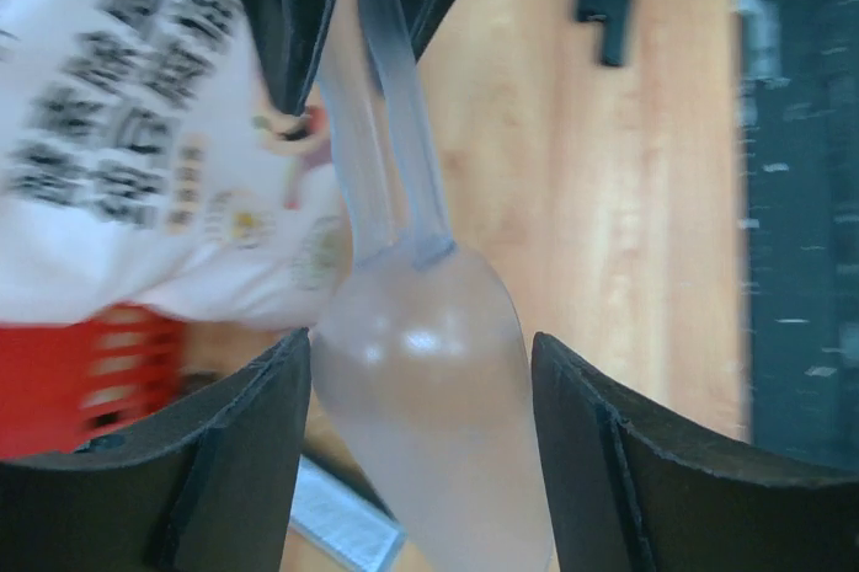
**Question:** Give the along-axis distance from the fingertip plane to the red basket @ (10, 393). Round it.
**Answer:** About 3 centimetres along the axis.

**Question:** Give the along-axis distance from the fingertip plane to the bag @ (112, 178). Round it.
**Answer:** About 10 centimetres along the axis.

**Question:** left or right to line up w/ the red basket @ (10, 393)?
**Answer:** Left, no doubt.

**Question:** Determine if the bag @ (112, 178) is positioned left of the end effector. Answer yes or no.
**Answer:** Yes.

